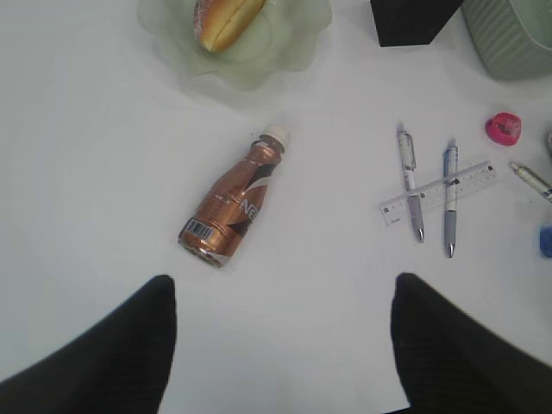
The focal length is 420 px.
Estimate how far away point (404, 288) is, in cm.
10.8
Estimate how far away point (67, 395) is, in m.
0.066
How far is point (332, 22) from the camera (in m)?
0.560
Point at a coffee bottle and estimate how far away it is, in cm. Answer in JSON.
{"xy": [235, 208], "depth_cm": 42.0}
